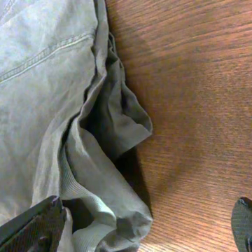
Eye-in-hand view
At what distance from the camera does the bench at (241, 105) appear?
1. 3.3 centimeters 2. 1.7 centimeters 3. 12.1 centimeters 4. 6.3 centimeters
3
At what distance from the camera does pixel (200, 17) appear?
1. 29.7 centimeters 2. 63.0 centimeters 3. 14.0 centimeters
3
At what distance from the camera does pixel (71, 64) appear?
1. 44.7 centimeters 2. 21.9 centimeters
2
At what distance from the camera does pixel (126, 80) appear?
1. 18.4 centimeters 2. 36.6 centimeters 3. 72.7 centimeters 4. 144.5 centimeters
1
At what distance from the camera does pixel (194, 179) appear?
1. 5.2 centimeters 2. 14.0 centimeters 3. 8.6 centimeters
2
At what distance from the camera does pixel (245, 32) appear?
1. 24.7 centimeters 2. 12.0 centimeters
2
